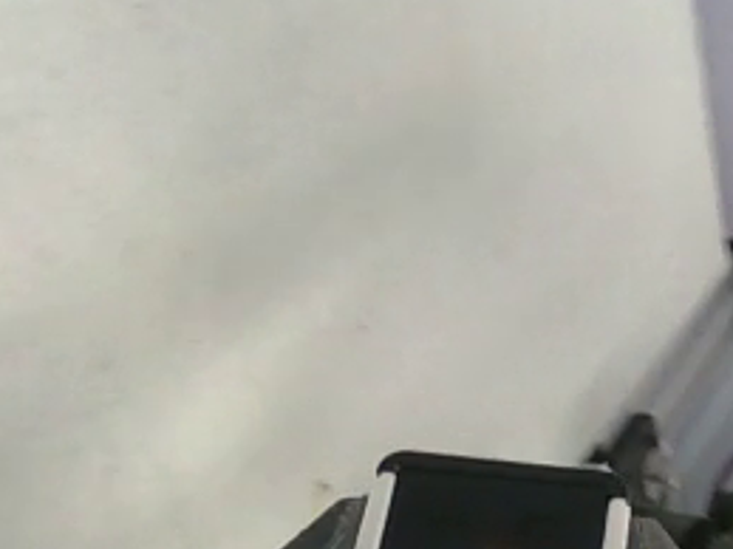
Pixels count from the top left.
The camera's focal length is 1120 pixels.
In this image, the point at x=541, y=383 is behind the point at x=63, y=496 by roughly 0.22 metres.
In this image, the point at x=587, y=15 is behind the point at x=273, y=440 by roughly 0.18 metres.
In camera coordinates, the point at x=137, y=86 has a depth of 0.33 metres.
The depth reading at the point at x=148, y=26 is 0.34 metres.
